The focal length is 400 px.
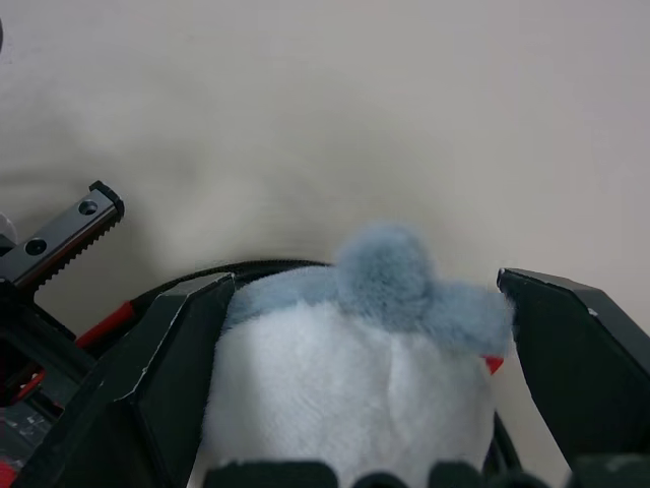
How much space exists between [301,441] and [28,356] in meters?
0.093

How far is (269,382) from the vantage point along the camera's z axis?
8.3 centimetres

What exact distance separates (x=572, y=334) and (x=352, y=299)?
43 millimetres

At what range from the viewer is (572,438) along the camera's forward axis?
73mm

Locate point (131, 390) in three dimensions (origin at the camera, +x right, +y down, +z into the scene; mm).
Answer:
(-28, 22, 58)

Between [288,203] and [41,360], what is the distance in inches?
4.70

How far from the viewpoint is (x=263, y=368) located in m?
0.085

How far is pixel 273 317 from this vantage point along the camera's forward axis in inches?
3.61

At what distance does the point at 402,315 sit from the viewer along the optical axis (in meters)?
0.089

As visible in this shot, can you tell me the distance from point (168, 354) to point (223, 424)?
24 millimetres

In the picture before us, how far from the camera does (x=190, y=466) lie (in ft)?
0.235

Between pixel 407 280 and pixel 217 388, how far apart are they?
1.85 inches

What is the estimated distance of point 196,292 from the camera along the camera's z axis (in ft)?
0.272

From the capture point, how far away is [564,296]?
7.7 centimetres

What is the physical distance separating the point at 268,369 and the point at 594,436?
61mm

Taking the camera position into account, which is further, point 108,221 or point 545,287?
point 108,221

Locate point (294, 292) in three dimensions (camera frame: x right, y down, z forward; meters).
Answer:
(-0.006, 0.012, 0.096)

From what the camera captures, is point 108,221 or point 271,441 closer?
point 271,441

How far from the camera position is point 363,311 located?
0.295 feet

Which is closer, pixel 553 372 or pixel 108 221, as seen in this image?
pixel 553 372

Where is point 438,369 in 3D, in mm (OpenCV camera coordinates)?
(26, 27, 87)
